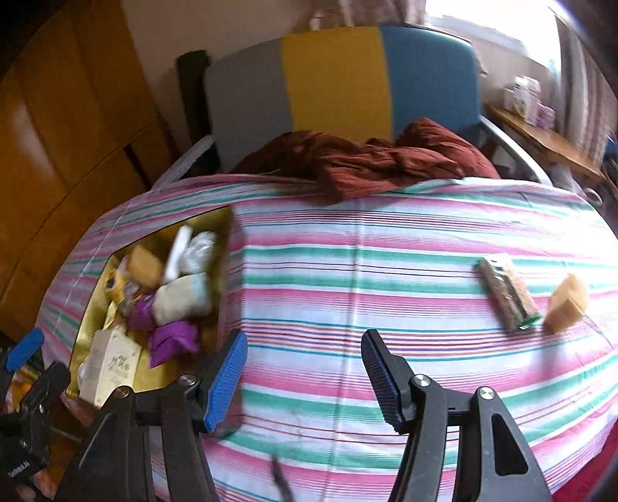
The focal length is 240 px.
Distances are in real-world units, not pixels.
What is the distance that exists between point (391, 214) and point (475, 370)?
0.23 meters

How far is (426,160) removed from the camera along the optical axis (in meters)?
0.32

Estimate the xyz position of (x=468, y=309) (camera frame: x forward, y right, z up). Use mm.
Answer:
(209, 178, -43)

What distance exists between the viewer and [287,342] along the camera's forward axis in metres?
0.23

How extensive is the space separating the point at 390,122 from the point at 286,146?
1.833ft

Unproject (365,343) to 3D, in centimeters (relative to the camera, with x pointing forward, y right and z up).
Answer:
(10.8, 3.0, -3.6)

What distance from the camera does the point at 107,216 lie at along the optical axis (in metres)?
0.61

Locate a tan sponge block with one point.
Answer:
[567, 303]

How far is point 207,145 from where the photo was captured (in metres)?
0.86

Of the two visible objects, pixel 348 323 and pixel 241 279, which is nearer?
pixel 348 323

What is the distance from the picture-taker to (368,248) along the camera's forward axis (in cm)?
28.4

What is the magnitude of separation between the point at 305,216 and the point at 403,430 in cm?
31.1

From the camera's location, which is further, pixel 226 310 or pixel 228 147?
pixel 228 147

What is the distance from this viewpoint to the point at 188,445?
0.143 feet

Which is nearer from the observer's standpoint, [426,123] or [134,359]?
[134,359]

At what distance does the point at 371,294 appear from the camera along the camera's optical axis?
24.3 centimetres

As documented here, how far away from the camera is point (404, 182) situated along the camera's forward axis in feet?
1.09

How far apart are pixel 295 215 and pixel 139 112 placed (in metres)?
1.31

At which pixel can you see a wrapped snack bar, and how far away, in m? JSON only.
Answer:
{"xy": [505, 297], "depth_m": 0.190}

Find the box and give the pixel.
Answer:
(222,270)
